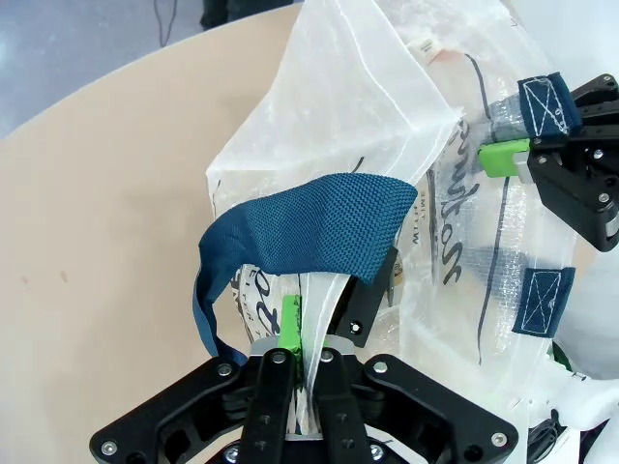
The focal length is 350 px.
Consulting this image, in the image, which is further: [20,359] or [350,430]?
[20,359]

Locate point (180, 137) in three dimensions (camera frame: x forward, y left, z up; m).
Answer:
(0.373, 0.138, 0.116)

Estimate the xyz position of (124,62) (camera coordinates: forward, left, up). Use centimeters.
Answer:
(113.0, 69.4, 69.3)

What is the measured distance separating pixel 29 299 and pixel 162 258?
7.18 inches

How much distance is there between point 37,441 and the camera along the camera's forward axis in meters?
0.32

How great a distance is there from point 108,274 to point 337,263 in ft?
1.10

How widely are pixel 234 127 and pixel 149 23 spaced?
3.928 feet

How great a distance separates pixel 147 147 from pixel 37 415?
37.8 cm

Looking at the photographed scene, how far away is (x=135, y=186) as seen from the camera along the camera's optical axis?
0.36 m

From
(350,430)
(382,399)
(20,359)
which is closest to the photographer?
(350,430)

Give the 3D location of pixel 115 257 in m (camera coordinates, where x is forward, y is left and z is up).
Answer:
(0.357, 0.209, -0.020)

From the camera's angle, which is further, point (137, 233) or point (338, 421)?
point (137, 233)

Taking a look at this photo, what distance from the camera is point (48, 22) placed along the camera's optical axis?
1005 mm

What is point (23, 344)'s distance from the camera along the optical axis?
1.057 feet

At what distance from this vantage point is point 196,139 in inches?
14.88

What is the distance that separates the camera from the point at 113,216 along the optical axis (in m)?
0.36

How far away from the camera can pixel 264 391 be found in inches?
3.67

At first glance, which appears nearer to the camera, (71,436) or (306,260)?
(306,260)

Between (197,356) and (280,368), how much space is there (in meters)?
0.31

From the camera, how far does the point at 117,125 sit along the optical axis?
35.3 centimetres

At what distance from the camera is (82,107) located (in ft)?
1.11

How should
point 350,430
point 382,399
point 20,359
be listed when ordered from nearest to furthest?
point 350,430
point 382,399
point 20,359

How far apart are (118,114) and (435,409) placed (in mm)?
414
